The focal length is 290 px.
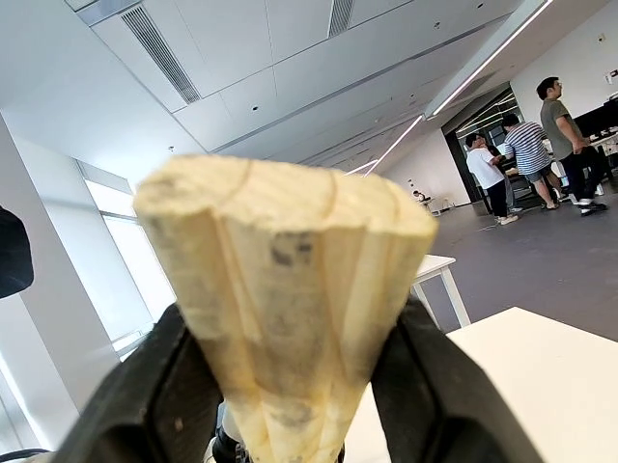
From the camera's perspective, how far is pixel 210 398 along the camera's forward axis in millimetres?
70

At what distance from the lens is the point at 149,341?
6.2cm

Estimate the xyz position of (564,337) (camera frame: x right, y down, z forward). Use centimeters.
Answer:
(52.0, 15.8, 58.0)

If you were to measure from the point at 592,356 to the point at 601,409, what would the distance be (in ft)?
0.428

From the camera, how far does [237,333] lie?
0.207ft

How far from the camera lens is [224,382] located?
7.2cm

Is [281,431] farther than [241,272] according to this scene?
Yes

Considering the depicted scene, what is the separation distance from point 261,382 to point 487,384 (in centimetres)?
4.9

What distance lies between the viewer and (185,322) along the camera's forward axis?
2.47 inches

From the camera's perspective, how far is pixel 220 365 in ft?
0.224

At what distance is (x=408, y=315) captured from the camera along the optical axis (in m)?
0.069

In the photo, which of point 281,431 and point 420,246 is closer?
point 420,246

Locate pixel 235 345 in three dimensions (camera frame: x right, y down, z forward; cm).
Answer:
(-1.5, 2.0, 6.5)

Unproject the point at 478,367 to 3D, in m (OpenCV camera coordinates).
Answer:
(0.035, 0.022, 0.059)

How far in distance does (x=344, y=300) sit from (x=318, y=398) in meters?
0.032

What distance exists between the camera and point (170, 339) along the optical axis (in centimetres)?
6.2

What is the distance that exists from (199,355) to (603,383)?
2.096 feet

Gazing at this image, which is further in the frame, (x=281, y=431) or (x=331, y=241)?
(x=281, y=431)

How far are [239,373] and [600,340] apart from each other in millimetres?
728

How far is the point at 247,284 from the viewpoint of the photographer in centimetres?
5.6

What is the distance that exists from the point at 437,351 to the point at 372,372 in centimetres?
2.0
